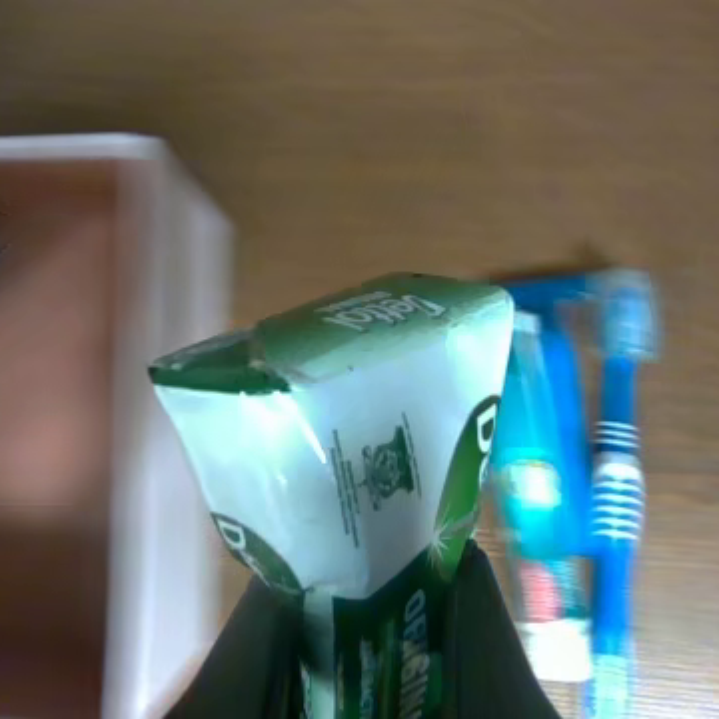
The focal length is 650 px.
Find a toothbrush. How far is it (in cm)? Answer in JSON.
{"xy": [624, 290], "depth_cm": 27.1}
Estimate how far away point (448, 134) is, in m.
0.292
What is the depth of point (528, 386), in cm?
26.1
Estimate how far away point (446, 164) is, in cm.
29.0
